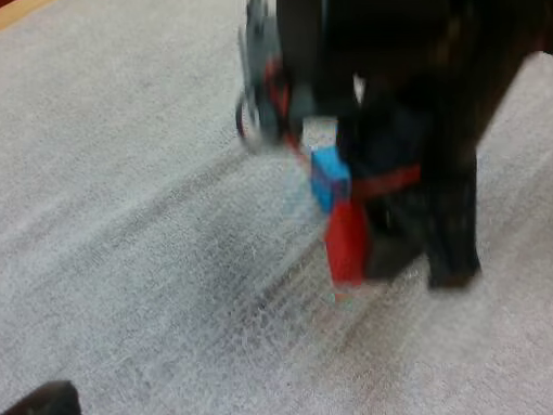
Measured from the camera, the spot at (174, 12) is 0.551 m away.
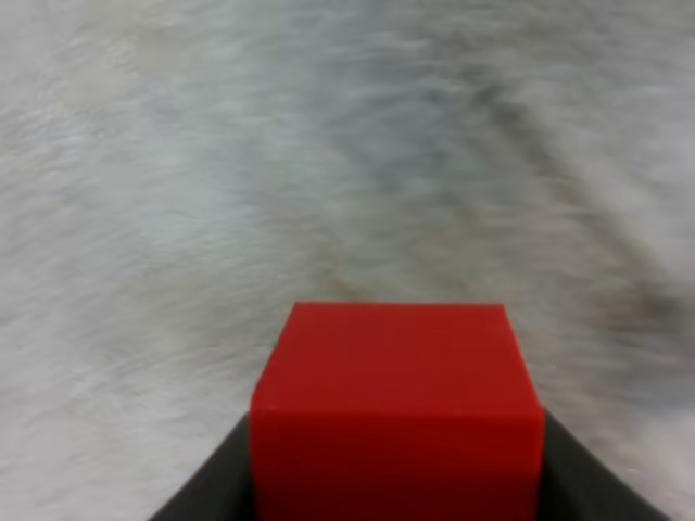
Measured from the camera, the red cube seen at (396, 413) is 0.088 m away.
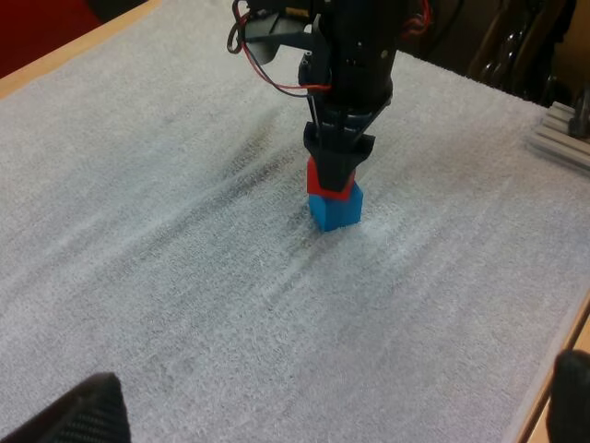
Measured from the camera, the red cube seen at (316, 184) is 0.480 m away.
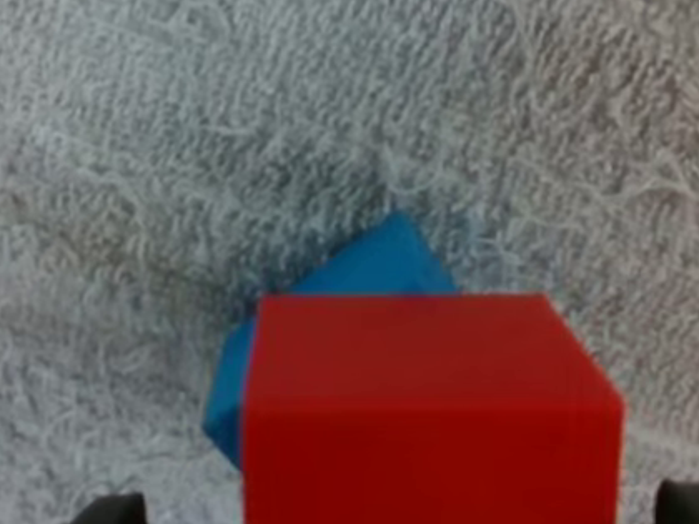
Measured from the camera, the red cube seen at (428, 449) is 0.104 m away.
